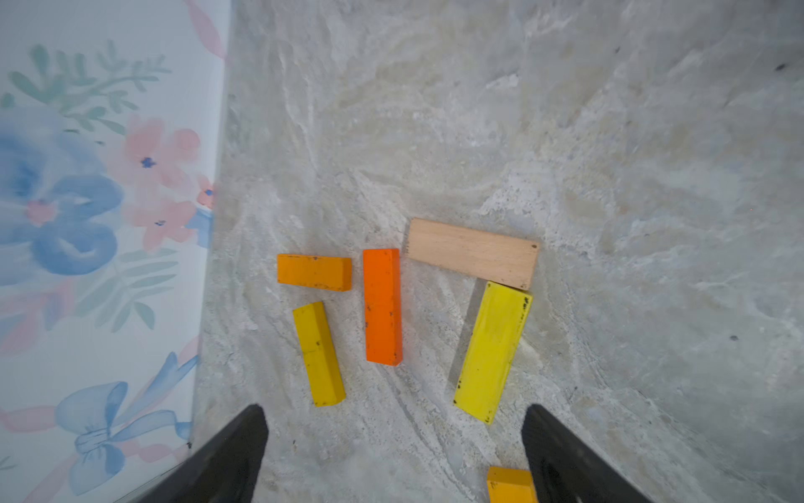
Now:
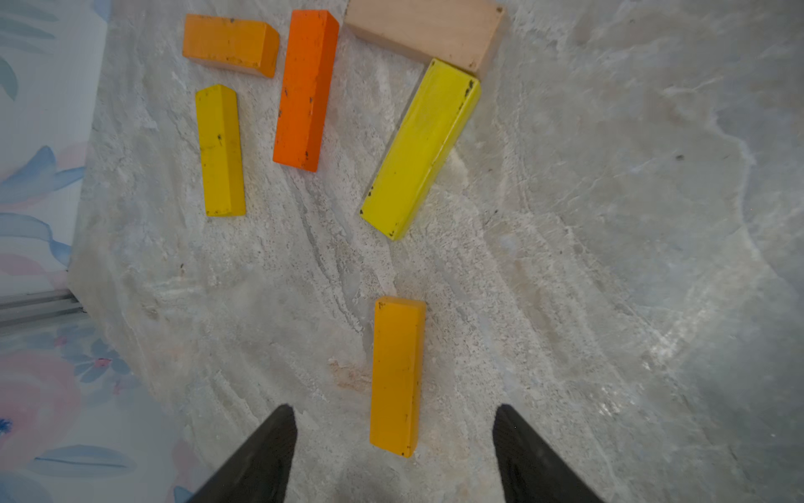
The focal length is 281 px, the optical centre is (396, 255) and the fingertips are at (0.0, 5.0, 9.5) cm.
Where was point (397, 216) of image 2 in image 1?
[489, 405]
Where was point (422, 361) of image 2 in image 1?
out of view
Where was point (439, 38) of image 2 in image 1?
[490, 267]
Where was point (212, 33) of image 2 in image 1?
[300, 267]
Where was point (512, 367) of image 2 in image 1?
out of view
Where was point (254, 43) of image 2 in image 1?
[335, 273]
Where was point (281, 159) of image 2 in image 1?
[374, 359]
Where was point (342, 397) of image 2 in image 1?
out of view
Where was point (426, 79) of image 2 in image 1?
[486, 296]
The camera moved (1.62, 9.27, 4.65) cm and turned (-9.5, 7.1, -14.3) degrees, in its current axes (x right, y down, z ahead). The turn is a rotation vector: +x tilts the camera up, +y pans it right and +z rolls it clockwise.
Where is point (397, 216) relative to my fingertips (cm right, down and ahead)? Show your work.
In image 1: (489, 405)
Lens distortion: small, but non-square pixels can throw off triangulation
Depth by eye ≈ 16.3 cm
Right of the camera = (x - centre x) * depth / focal length = (397 - 396) * 16.3 / 281 = 0.1 cm
Down from the camera = (y - centre y) * depth / focal length = (216 - 255) * 16.3 / 281 = -2.3 cm
Offset = (right, down, depth) - fingertips = (0.1, -2.3, 16.3) - (0.0, 5.0, 9.5) = (0.1, -7.3, 6.8) cm
If I closed now, would that point be between the fingertips? no
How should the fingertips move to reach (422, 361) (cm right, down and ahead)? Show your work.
In image 1: out of view, so can't triangulate
Depth by eye ≈ 17.9 cm
Right of the camera ≈ 1.6 cm
Down from the camera ≈ 6.3 cm
Offset = (right, down, depth) - fingertips = (1.6, 6.3, 17.9) - (0.0, 5.0, 9.5) = (1.6, 1.3, 8.4) cm
If I closed now, would that point be between the fingertips? no
